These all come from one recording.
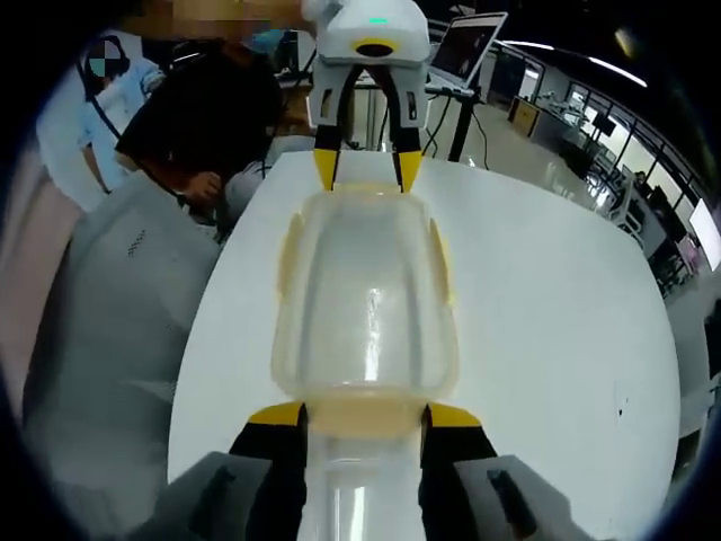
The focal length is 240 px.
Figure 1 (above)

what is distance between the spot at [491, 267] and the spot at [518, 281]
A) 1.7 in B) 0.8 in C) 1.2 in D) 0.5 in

A) 1.7 in

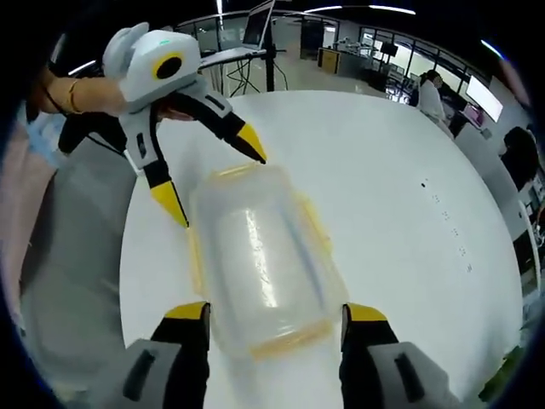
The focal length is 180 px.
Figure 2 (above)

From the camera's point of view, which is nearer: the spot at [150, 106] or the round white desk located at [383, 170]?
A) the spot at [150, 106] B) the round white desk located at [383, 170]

A) the spot at [150, 106]

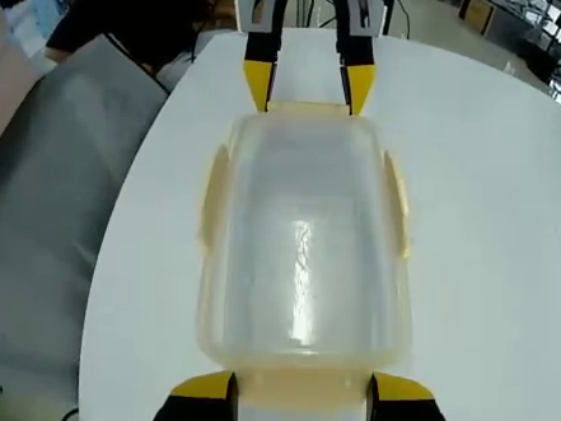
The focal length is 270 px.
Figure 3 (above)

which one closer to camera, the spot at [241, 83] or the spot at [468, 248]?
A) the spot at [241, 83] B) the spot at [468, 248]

B) the spot at [468, 248]

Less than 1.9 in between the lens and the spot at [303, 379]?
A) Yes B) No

B) No

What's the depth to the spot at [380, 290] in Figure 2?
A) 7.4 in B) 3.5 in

A) 7.4 in

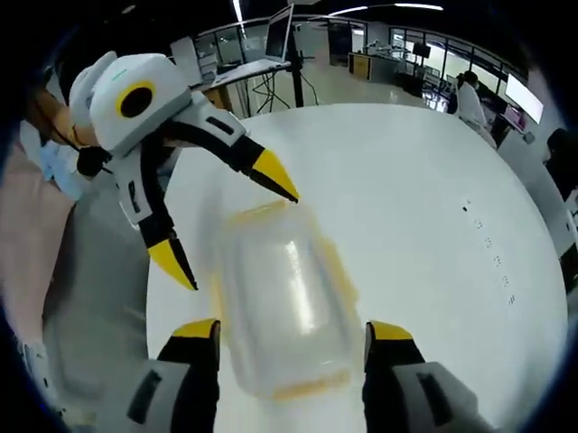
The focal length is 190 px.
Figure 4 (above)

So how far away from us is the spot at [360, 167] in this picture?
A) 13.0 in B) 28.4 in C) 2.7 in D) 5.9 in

A) 13.0 in

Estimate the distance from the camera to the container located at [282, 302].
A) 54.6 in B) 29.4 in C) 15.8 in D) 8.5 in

D) 8.5 in

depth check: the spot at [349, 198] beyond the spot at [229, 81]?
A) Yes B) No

B) No

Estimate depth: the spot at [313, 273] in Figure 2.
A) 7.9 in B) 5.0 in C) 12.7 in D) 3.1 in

A) 7.9 in

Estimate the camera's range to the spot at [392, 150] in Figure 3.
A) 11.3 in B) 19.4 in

A) 11.3 in

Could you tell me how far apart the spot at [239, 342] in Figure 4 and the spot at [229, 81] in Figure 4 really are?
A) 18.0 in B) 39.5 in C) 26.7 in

C) 26.7 in

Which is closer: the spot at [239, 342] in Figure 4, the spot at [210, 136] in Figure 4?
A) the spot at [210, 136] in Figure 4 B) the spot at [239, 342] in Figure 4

A) the spot at [210, 136] in Figure 4

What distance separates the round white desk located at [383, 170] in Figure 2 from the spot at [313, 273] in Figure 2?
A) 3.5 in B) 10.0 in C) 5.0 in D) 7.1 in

B) 10.0 in

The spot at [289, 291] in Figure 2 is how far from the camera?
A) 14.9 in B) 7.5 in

B) 7.5 in

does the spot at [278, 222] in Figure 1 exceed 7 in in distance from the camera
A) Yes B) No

A) Yes

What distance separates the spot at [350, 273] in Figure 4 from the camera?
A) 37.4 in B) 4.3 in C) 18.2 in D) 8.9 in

D) 8.9 in

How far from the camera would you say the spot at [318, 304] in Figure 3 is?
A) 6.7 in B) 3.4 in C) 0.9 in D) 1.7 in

A) 6.7 in

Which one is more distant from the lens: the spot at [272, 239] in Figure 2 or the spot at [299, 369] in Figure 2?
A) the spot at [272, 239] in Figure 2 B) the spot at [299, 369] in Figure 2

A) the spot at [272, 239] in Figure 2

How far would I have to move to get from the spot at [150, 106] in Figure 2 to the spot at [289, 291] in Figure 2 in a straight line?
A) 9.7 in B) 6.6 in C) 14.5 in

A) 9.7 in

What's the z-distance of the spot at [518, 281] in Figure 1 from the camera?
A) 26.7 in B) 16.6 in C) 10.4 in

C) 10.4 in

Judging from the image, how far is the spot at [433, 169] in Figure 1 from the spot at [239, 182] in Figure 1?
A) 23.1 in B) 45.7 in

A) 23.1 in

